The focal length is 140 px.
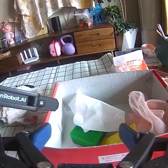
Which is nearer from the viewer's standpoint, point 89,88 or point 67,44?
point 89,88

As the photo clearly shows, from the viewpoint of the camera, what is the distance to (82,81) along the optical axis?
38.4 cm

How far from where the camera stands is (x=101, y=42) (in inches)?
68.38

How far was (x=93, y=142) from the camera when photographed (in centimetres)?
28.9

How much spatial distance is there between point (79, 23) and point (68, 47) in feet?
1.22

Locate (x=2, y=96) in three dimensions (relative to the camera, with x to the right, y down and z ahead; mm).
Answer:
(-81, 12, 122)

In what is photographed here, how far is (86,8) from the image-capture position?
1.70 m

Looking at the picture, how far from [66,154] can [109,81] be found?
0.776 ft

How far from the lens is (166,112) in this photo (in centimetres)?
26.7

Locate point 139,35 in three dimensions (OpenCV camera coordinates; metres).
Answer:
(0.800, -0.709, 1.829)

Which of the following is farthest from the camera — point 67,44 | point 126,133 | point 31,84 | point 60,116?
point 67,44

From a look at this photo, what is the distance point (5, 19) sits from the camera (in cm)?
179.2

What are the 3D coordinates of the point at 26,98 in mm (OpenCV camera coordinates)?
(-65, 16, 147)

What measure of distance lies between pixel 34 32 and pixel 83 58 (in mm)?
821

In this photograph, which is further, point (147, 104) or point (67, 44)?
point (67, 44)

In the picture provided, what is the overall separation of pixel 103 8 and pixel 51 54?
0.99 metres

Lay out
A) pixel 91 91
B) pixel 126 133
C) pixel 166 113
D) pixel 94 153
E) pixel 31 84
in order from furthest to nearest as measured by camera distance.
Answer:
pixel 31 84
pixel 91 91
pixel 166 113
pixel 94 153
pixel 126 133

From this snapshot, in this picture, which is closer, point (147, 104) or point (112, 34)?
point (147, 104)

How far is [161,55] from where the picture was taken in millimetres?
531

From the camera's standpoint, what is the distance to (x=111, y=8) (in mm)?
1624

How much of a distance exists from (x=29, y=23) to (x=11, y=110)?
1810 mm

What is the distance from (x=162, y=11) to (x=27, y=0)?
70.38 inches

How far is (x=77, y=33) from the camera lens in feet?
5.49
